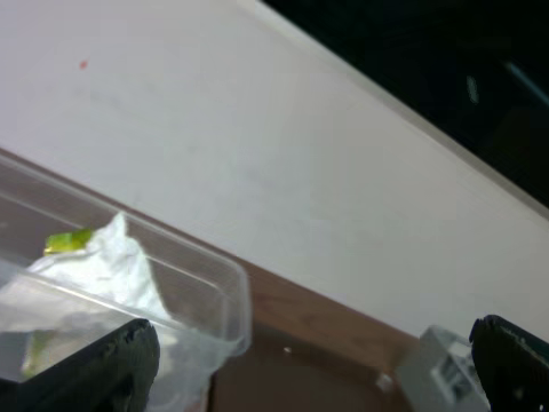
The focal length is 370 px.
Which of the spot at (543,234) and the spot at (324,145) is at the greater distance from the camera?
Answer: the spot at (543,234)
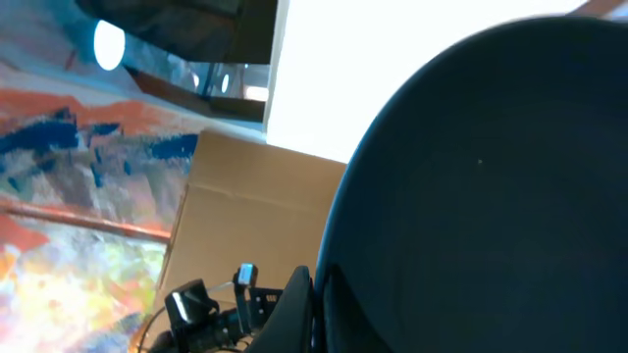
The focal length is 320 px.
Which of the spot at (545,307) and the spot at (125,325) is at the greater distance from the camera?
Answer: the spot at (125,325)
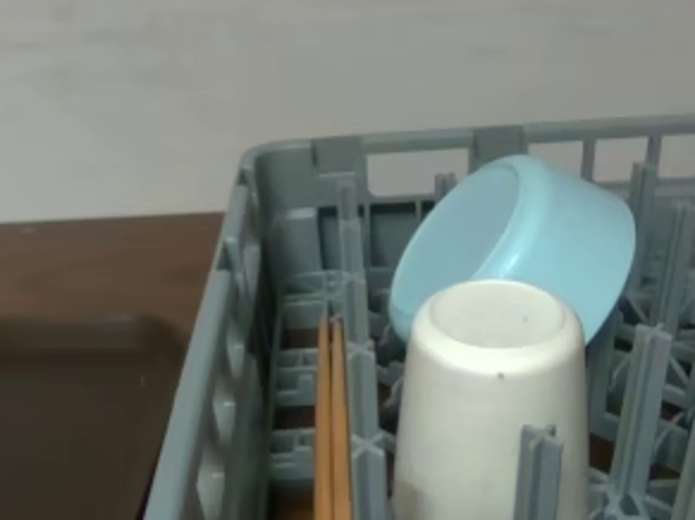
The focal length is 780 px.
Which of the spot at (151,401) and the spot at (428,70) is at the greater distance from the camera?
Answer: the spot at (428,70)
